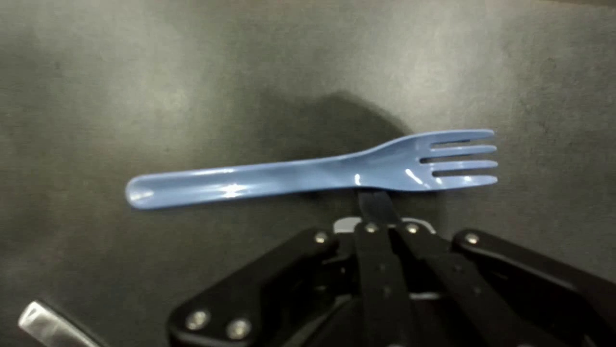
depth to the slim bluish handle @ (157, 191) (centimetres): 18.1
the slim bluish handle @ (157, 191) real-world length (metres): 0.115
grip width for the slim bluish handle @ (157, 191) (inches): 0.6
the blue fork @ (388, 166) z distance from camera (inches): 6.6
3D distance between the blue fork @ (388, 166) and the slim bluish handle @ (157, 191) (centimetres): 11.7
